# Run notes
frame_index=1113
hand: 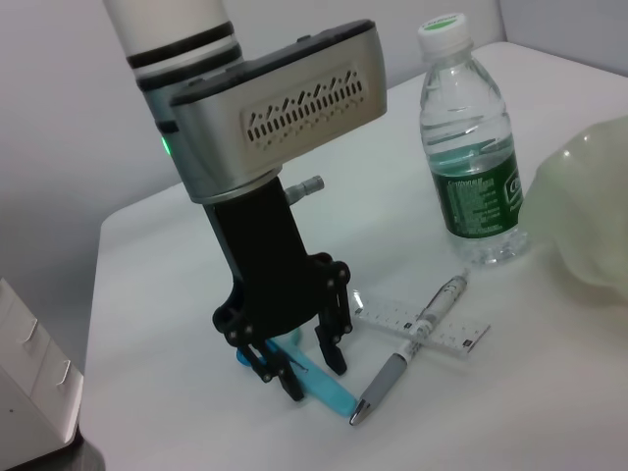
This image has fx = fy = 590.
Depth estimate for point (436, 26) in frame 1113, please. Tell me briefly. Maybe 14.7 inches.
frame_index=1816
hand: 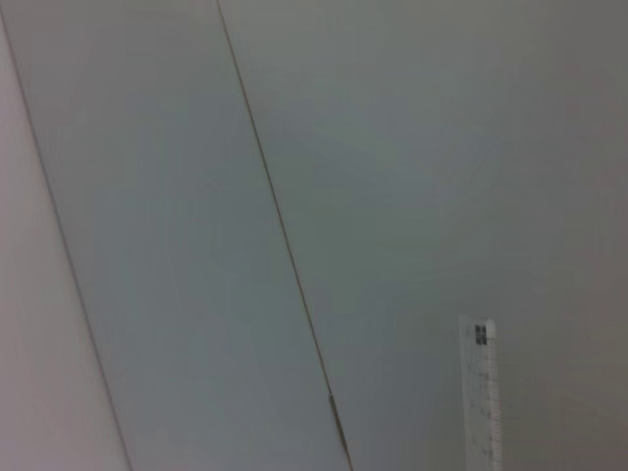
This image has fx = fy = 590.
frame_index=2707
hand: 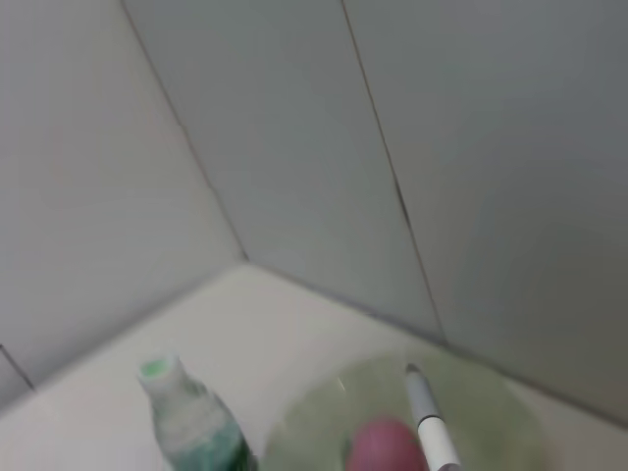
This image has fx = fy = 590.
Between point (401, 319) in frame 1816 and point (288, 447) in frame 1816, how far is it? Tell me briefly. Approximately 7.6 inches.
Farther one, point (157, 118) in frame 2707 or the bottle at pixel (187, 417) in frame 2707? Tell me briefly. Point (157, 118) in frame 2707.
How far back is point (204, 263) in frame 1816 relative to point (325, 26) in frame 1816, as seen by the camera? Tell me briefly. About 6.0 inches further away.
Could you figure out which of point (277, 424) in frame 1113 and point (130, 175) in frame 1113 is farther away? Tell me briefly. Point (130, 175) in frame 1113 is deeper.
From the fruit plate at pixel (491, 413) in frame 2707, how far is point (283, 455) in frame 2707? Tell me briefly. I'd say 6.8 inches.
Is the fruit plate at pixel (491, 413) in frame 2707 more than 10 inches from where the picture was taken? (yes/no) Yes.
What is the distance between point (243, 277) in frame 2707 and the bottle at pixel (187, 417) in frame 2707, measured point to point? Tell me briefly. Best guess: 17.6 inches.
